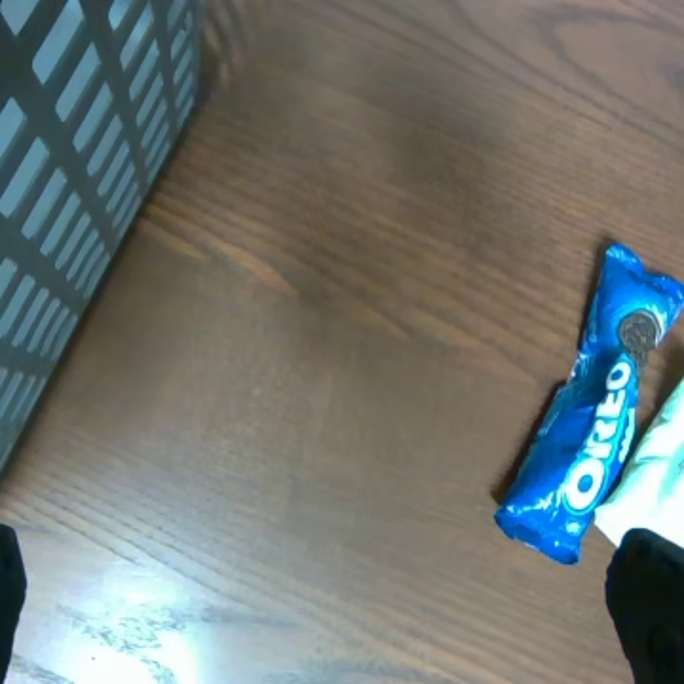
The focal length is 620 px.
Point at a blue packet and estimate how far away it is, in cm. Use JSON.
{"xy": [584, 437], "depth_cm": 34.3}
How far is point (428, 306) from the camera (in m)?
0.391
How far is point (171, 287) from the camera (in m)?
0.379
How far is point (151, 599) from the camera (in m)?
0.350
